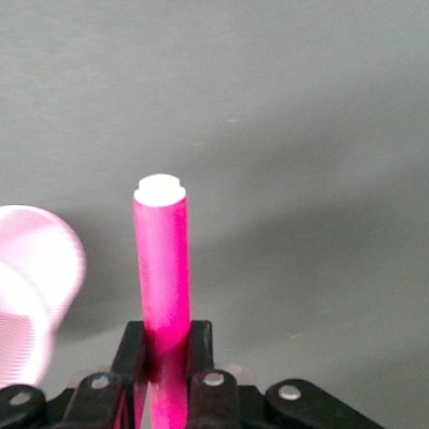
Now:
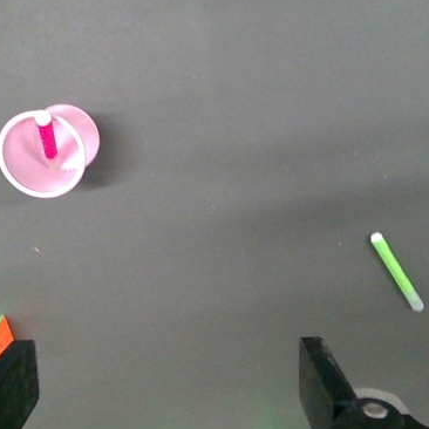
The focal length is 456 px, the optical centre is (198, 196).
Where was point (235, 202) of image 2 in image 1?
[331, 323]
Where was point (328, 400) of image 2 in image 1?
on the gripper
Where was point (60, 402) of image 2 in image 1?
out of view
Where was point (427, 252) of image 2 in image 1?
out of view
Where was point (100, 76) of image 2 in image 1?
[63, 147]
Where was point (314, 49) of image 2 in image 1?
out of view
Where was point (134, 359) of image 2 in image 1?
out of view
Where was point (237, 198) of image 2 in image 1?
[335, 316]
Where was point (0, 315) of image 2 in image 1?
out of view
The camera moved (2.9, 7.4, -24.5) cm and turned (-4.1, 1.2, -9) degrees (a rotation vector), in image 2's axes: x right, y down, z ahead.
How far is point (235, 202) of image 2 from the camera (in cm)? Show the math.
Same point in image 1: (331, 323)
Lens distortion: small
Without the rotation = (331, 323) rotated by (4.1, -1.2, 9) degrees = (300, 306)
Shift in y = 306 - 202 = 104 px
Pixels from centre = 306 - 196 = 110 px
Depth = (focal length * move down - pixels from centre * move ahead) / shift = (456 * 7.4 - 110 * (-24.5)) / 104 = (3374.4 - (-2695)) / 104 = 6069.4 / 104 = 58.4 cm
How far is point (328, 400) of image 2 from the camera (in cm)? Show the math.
Same point in image 1: it moves with the camera, so can't triangulate
Depth ~ 11.6 cm
